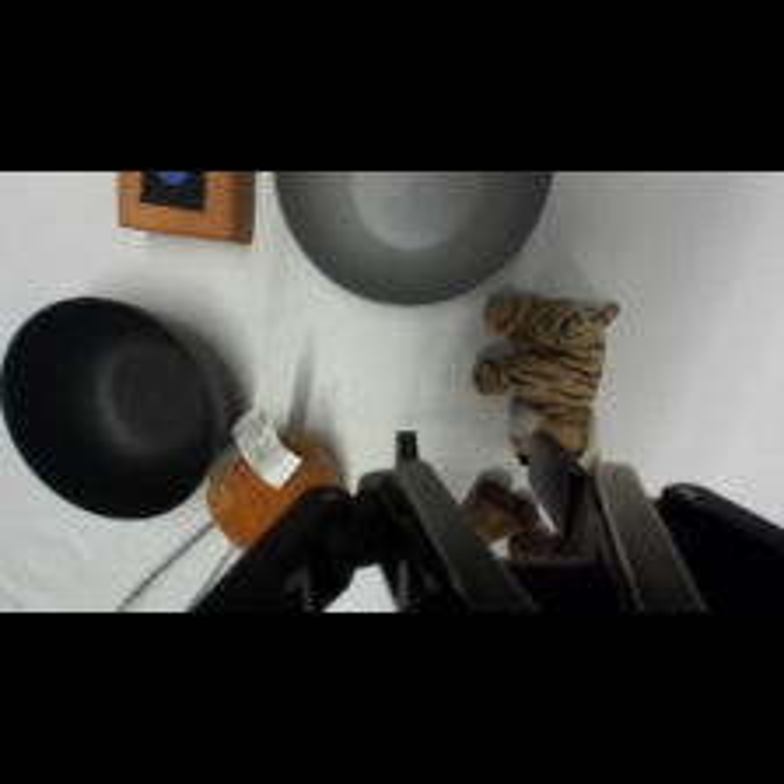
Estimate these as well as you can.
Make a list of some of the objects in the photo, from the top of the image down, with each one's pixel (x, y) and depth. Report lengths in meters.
1. orange wooden box: [225, 215], 0.305 m
2. gray bowl: [386, 236], 0.327 m
3. tiger plush toy: [558, 365], 0.303 m
4. black bowl: [103, 404], 0.381 m
5. orange object with tag: [243, 502], 0.308 m

